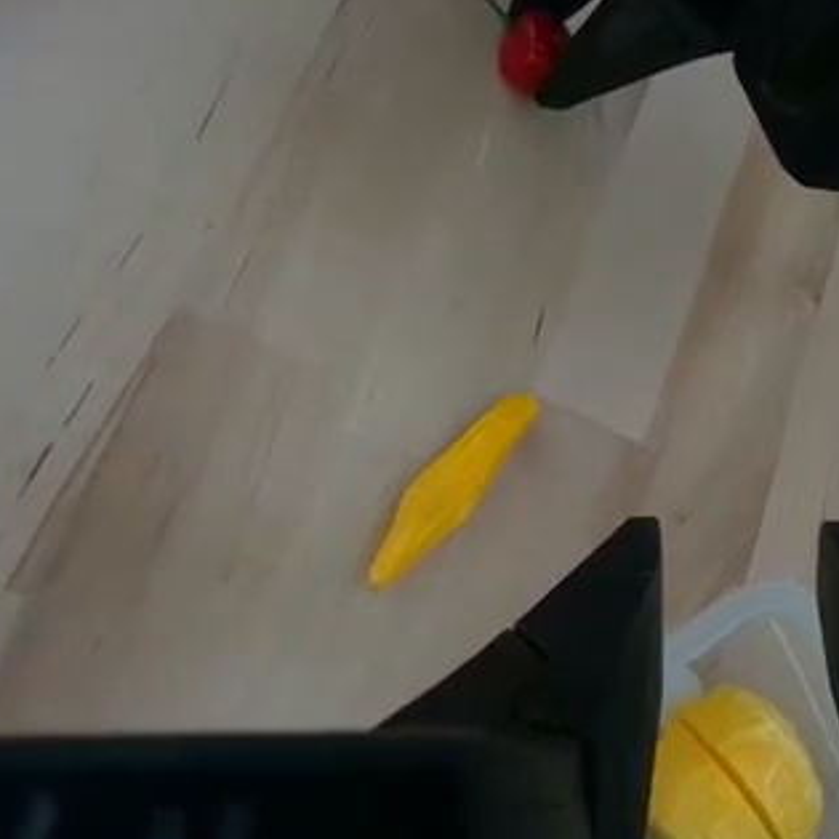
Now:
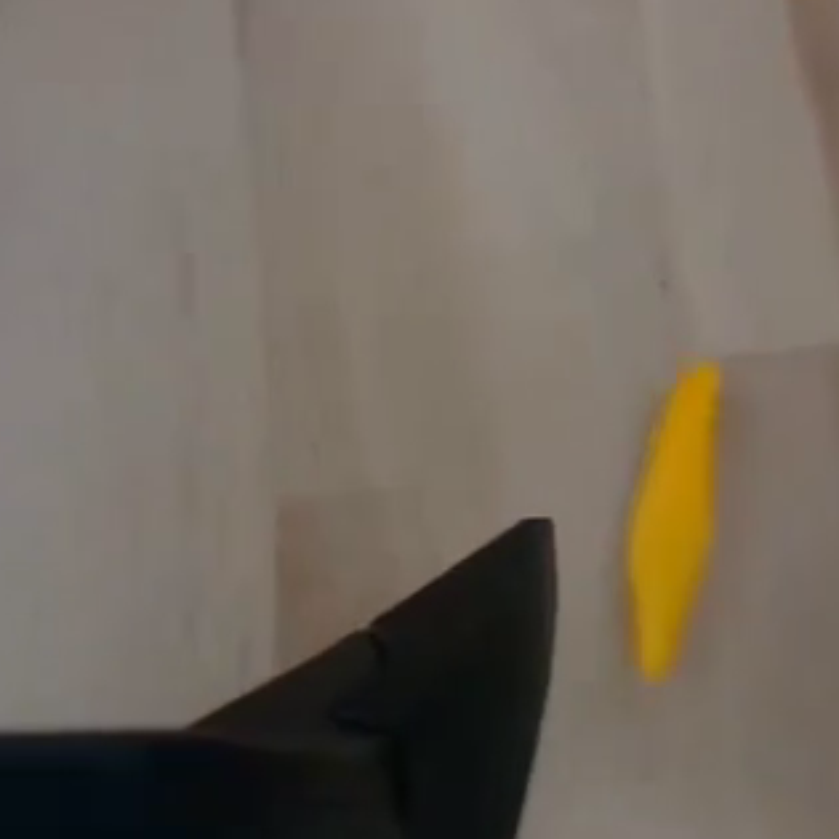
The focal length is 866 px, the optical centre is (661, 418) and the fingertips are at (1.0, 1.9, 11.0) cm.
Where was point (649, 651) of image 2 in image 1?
[378, 571]
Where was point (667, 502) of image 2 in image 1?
[451, 477]
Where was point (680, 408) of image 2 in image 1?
[499, 417]
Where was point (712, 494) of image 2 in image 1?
[486, 487]
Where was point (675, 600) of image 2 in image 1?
[414, 547]
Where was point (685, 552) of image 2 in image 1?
[441, 519]
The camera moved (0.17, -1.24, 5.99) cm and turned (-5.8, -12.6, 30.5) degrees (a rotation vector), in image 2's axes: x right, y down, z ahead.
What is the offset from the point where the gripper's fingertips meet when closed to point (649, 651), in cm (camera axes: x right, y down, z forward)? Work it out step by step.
In image 1: (378, 571)
Lens distortion: small
Corrected for the turn = (378, 571) rotated by (5.8, 12.6, -30.5) degrees = (659, 549)
Shift in y = 549 − 651 = -102 px
Pixels from centre = 549 − 418 = 131 px
Depth = (focal length × move down − pixels from centre × move ahead) ÷ shift = (866 × (-1.24) − 131 × 5.99) ÷ (-102) = (-1073.84 − 784.69) ÷ (-102) = -1858.53 ÷ (-102) = 18.2 cm
Right of the camera = (x − centre x) × depth ÷ focal length = (649 − 661) × 18.2 ÷ 866 = -0.3 cm
Down from the camera = (y − centre y) × depth ÷ focal length = (651 − 418) × 18.2 ÷ 866 = 4.9 cm
Offset = (right, down, depth) − fingertips = (-0.3, 4.9, 18.2) − (1.0, 1.9, 11.0) = (-1.3, 3.0, 7.2) cm
Would the fingertips close on that exact spot? no
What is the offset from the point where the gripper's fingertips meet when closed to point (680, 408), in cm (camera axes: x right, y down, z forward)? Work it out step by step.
In image 1: (499, 417)
Lens distortion: small
Corrected for the turn = (499, 417) rotated by (5.8, 12.6, -30.5) degrees = (681, 366)
Shift in y = 366 − 408 = -42 px
Pixels from centre = 366 − 418 = -52 px
Depth = (focal length × move down − pixels from centre × move ahead) ÷ shift = (866 × (-1.24) − (-52) × 5.99) ÷ (-42) = (-1073.84 − (-311.48)) ÷ (-42) = -762.36 ÷ (-42) = 18.2 cm
Right of the camera = (x − centre x) × depth ÷ focal length = (680 − 661) × 18.2 ÷ 866 = 0.4 cm
Down from the camera = (y − centre y) × depth ÷ focal length = (408 − 418) × 18.2 ÷ 866 = -0.2 cm
Offset = (right, down, depth) − fingertips = (0.4, -0.2, 18.2) − (1.0, 1.9, 11.0) = (-0.6, -2.1, 7.2) cm
Would the fingertips close on that exact spot? no
